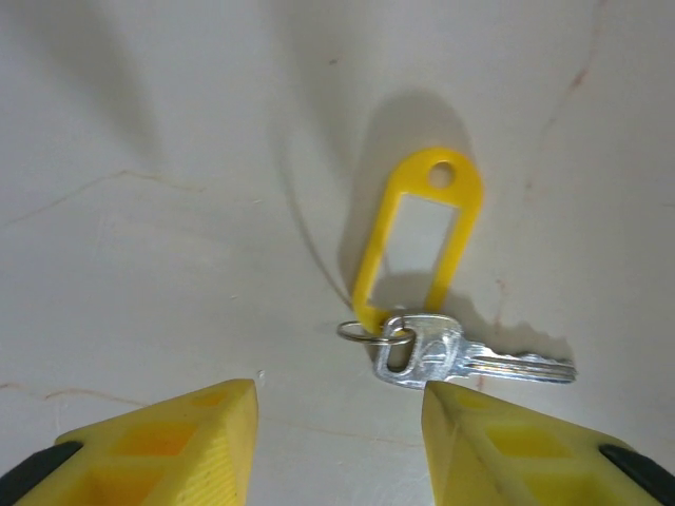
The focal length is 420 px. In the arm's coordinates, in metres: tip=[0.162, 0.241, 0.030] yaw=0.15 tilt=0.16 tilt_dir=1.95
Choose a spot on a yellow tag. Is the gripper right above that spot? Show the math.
Yellow tag: at (417, 237)
Where the gripper would land: (343, 357)
Gap right in the picture ≈ 0.018 m
Gap up in the picture ≈ 0.034 m
Picture right, in the arm's axes = (cos(yaw), sin(yaw)) = (cos(0.15), sin(0.15)) = (0.989, 0.149)
Picture up, in the arm's axes = (-sin(yaw), cos(yaw)) = (-0.149, 0.989)
Move = gap right * picture right + gap up * picture up = 0.018 * (0.989, 0.149) + 0.034 * (-0.149, 0.989) = (0.013, 0.036) m
Goal = tip + move = (0.162, 0.241) + (0.013, 0.036) = (0.175, 0.277) m
Distance to move = sqrt(0.013^2 + 0.036^2) = 0.038 m
Lined up (within 0.02 m)? 0.038 >= 0.02, so no
